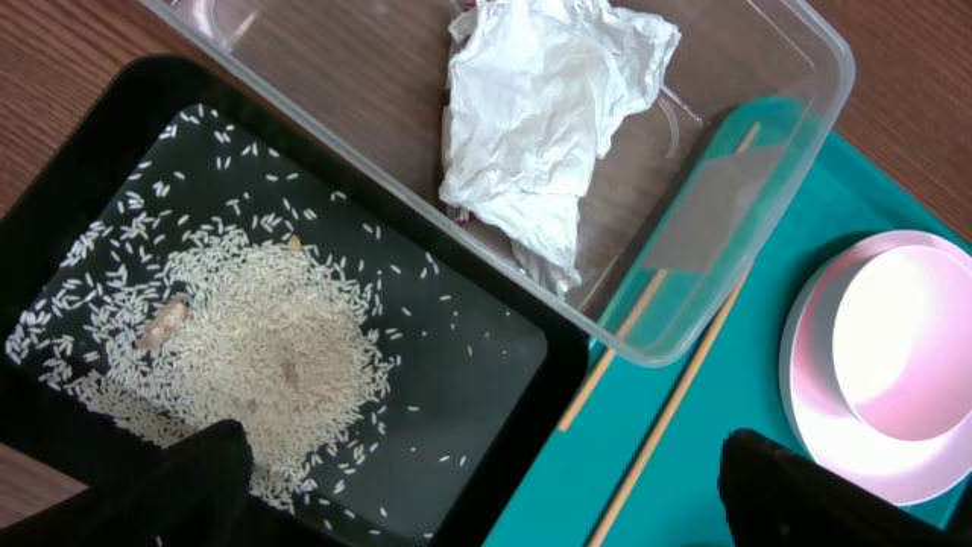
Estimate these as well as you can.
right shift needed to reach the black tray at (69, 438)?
Nope
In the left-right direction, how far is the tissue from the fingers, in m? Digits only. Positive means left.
-0.038
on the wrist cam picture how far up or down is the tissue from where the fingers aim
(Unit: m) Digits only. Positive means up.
0.060
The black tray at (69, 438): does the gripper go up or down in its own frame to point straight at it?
down
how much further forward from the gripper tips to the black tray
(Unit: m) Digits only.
0.107
